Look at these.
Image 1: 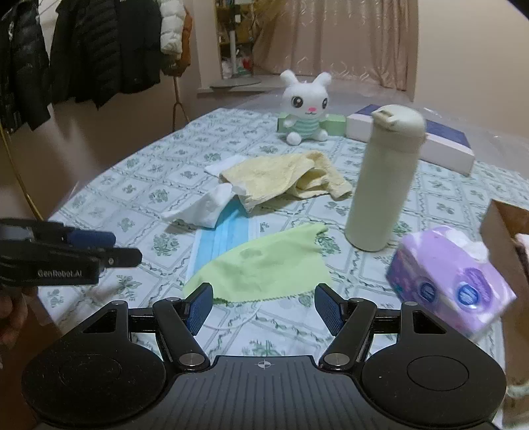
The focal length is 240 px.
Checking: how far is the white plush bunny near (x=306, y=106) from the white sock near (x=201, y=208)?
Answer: Estimated: 36.2 cm.
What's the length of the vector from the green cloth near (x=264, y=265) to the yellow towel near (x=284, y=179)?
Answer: Somewhere around 15.9 cm.
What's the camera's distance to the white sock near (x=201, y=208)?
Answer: Roughly 33.3 cm.
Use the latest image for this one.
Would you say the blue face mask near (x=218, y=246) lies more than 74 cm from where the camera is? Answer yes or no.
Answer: No
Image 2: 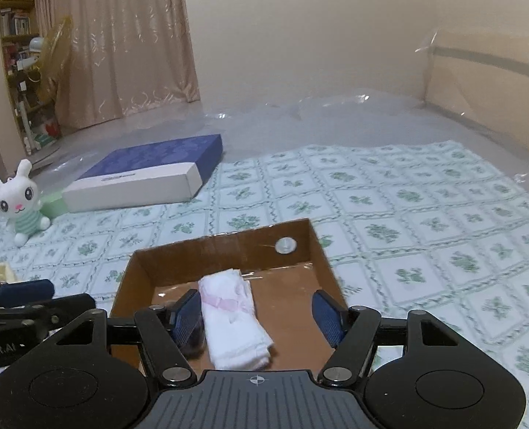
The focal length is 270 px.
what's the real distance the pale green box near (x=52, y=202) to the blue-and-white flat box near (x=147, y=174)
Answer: That's roughly 29.5 cm.
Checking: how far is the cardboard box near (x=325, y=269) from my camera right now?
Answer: 25.8 cm.
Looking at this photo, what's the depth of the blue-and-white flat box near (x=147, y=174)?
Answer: I'd say 51.5 cm.
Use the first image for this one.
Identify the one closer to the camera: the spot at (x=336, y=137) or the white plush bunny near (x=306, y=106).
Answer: That's the white plush bunny near (x=306, y=106).
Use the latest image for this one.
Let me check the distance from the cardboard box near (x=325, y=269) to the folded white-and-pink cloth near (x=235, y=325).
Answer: My estimate is 10.1 cm.
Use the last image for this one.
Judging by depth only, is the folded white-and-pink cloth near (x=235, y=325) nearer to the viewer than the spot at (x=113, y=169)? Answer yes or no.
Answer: Yes
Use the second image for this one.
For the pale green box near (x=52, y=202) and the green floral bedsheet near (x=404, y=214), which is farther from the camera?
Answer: My answer is the pale green box.
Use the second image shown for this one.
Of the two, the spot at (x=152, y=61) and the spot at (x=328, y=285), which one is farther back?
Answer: That's the spot at (x=152, y=61).
